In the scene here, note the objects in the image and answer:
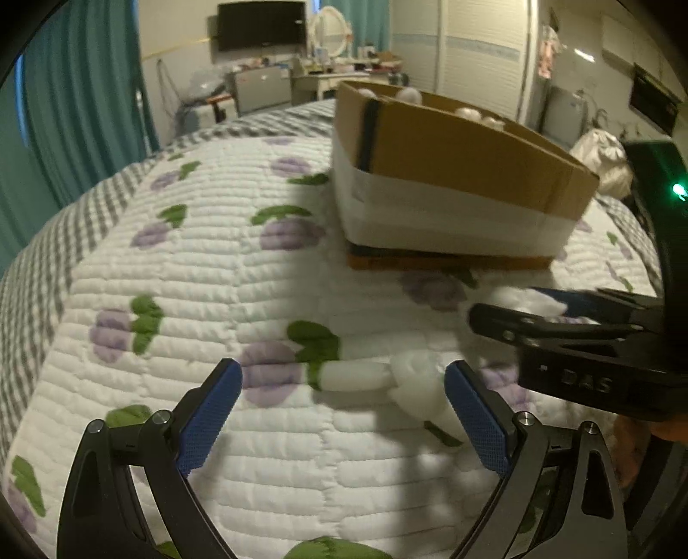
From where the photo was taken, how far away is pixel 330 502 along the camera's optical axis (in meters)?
0.094

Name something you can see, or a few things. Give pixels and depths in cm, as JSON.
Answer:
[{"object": "white quilt", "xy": [194, 267], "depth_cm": 17.8}, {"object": "cardboard box", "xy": [465, 172], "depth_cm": 12.3}, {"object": "white knotted soft toy", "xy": [404, 379], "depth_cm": 12.2}]

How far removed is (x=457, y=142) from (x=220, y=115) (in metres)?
1.645

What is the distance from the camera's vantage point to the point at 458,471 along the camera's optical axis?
0.102 meters

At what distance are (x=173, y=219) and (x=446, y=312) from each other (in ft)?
0.794

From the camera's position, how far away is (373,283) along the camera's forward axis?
175 mm

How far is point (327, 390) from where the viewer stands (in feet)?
0.446

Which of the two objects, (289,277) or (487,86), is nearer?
(289,277)

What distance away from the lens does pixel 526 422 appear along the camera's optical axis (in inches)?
2.44

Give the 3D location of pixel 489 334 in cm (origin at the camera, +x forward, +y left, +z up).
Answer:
(12.7, -8.1, -2.5)

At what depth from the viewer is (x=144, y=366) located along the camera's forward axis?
13.5cm

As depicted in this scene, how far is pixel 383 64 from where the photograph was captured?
1.621 meters

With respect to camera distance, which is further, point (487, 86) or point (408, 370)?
point (487, 86)

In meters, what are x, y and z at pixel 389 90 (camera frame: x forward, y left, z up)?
(0.224, -0.053, 0.215)

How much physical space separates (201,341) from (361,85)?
28.0 cm

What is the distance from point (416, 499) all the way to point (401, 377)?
0.065 m

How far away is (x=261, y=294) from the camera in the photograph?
0.562 ft
